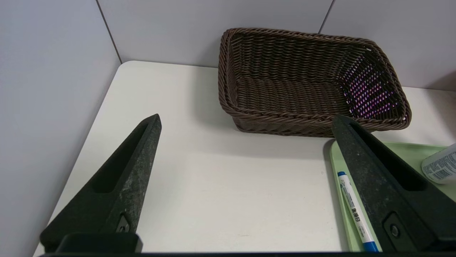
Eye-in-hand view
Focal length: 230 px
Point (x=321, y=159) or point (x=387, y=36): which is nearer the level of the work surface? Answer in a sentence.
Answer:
It's point (x=321, y=159).
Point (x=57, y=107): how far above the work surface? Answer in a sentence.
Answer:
It's 7.6 centimetres up.
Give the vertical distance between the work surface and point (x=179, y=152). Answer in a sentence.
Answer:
It's 0.0 centimetres up.
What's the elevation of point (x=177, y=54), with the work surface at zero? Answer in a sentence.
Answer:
Its height is 2.7 centimetres.
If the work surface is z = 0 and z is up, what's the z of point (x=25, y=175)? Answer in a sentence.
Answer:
It's 6.3 centimetres up.
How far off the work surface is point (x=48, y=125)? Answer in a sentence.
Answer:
Its height is 7.3 centimetres.
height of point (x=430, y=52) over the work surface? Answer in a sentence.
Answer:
It's 9.4 centimetres up.
